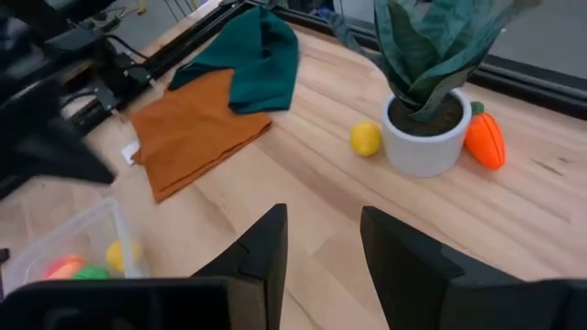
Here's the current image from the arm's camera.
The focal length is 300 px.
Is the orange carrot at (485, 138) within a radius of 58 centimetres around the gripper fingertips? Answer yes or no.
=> yes
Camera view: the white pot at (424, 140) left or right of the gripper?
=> right
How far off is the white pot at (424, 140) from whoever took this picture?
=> 32.3 centimetres
